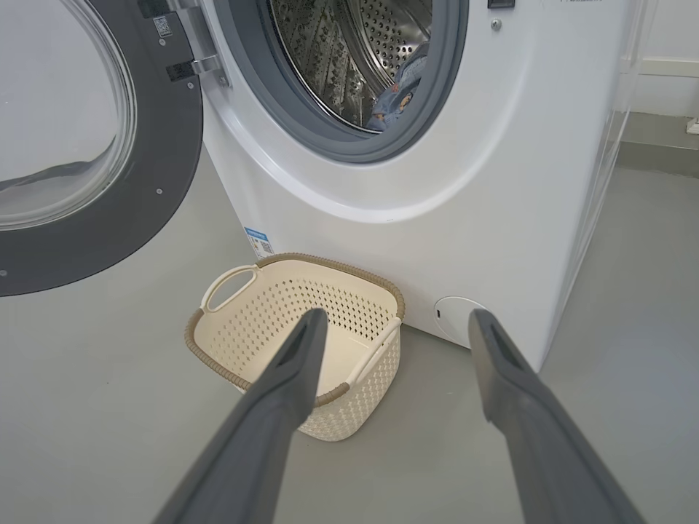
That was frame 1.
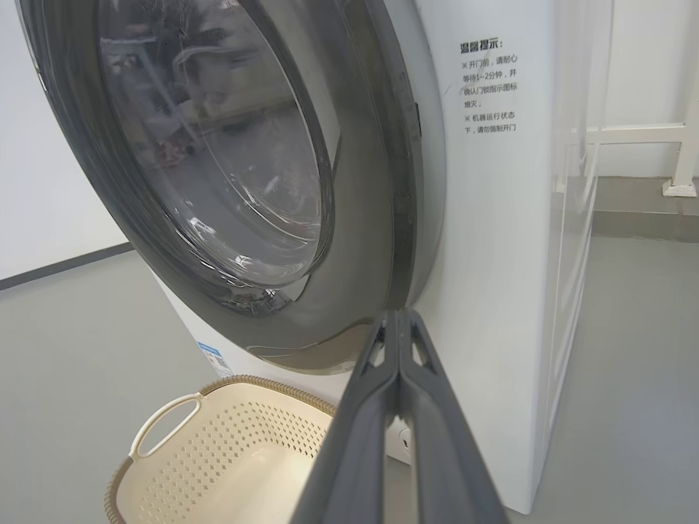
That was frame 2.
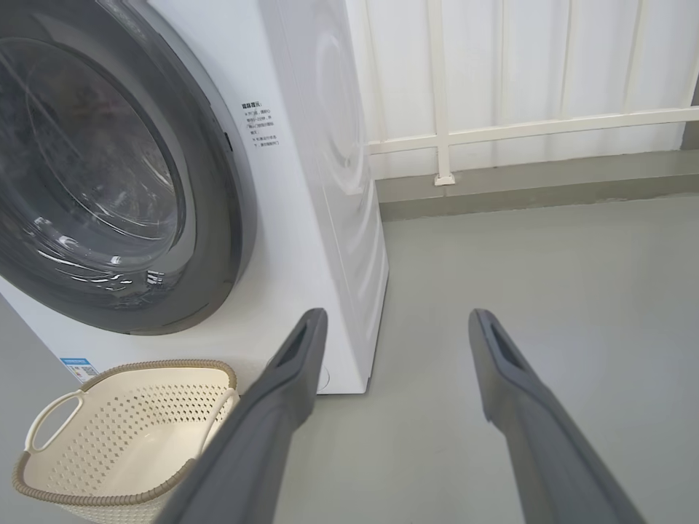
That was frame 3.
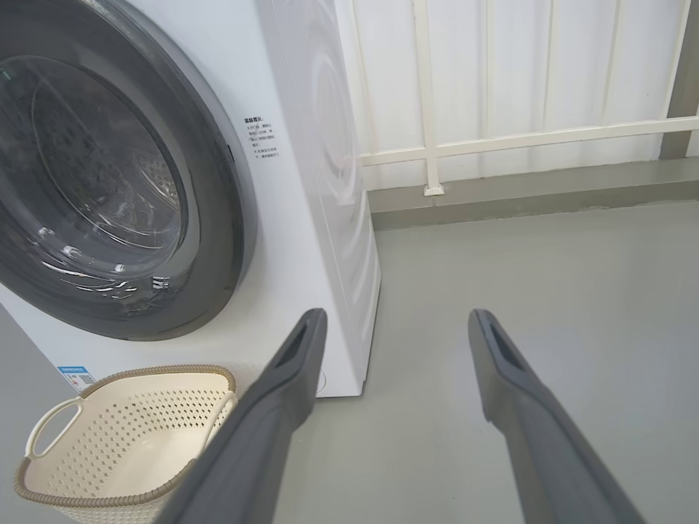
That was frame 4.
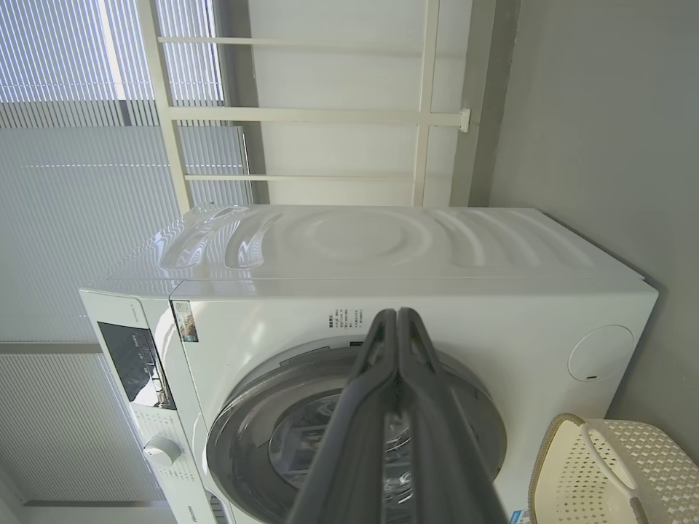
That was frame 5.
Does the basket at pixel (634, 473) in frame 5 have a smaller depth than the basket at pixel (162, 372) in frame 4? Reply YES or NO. YES.
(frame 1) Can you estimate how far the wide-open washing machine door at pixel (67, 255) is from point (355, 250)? 37.1 centimeters.
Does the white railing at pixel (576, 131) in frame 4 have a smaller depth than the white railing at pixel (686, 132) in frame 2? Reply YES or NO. NO.
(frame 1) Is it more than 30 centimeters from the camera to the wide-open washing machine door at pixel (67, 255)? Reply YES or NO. YES.
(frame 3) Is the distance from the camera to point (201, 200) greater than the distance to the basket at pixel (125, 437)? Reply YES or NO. NO.
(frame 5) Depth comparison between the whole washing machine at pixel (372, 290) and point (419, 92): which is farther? Point (419, 92).
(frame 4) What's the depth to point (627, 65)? 101.5 centimeters.
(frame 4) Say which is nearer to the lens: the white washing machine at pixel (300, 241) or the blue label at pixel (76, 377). The white washing machine.
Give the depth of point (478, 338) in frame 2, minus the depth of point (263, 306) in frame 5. -20.4 centimeters.
